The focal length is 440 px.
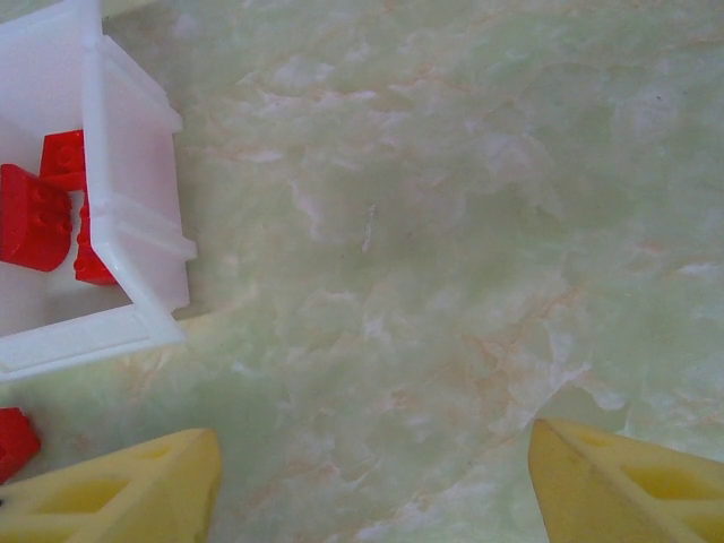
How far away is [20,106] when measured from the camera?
0.274 meters

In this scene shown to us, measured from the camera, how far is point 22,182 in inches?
10.38

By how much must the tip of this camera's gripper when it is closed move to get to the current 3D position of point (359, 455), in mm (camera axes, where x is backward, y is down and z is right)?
(-133, 58, -5)

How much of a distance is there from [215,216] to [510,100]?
18.9 cm

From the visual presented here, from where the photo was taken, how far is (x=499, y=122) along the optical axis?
249mm

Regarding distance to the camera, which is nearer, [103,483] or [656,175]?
[103,483]

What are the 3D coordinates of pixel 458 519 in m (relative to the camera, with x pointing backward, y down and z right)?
(-0.210, 0.119, 0.045)

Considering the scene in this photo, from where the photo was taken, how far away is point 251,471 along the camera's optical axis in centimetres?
23.5

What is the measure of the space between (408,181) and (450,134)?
37mm

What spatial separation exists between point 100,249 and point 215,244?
0.080 m

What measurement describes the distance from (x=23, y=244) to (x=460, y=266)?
25.4 cm

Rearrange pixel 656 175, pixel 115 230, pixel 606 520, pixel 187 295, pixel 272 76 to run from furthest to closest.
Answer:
pixel 272 76 > pixel 187 295 > pixel 656 175 > pixel 115 230 > pixel 606 520

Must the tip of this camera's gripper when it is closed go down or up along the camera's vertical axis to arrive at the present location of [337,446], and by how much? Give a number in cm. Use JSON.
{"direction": "down", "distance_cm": 5.4}

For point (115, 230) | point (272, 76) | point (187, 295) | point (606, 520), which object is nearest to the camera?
point (606, 520)

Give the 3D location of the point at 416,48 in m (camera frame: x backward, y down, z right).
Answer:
(-0.270, -0.138, 0.032)

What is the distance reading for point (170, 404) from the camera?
25.3cm

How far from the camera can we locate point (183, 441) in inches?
3.23

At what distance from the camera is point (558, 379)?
0.705 ft

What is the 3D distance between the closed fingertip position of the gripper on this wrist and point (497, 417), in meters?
0.144

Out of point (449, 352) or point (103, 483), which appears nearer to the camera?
point (103, 483)

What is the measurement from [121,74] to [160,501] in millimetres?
235

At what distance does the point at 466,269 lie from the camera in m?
0.236

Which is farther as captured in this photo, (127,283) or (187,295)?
(187,295)

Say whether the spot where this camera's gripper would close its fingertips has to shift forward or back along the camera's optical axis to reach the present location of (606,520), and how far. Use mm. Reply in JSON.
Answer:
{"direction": "back", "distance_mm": 28}

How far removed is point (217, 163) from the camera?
0.924 feet

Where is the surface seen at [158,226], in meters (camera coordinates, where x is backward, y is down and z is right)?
(-0.228, -0.024, -0.107)

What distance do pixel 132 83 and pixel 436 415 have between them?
0.788ft
